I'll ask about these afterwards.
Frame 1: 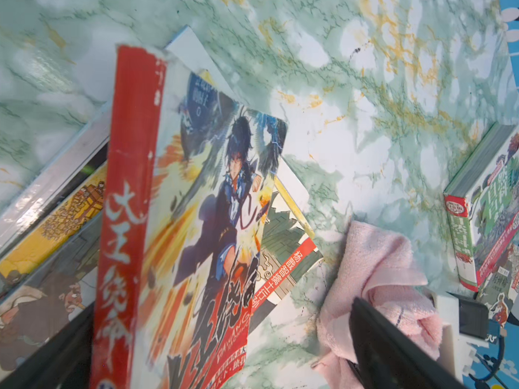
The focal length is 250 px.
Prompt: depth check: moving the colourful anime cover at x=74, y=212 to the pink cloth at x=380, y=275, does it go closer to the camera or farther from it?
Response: farther

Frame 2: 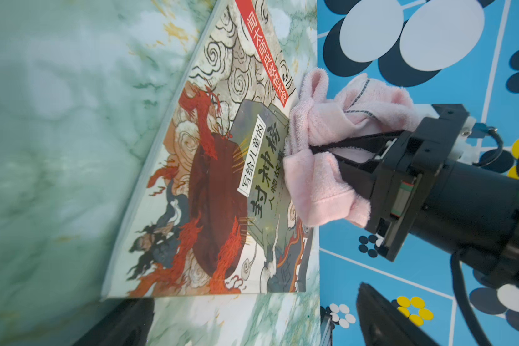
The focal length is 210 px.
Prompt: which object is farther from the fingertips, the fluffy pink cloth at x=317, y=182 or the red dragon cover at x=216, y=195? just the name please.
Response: fluffy pink cloth

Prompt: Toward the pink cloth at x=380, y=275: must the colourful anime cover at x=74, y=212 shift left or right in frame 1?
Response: right

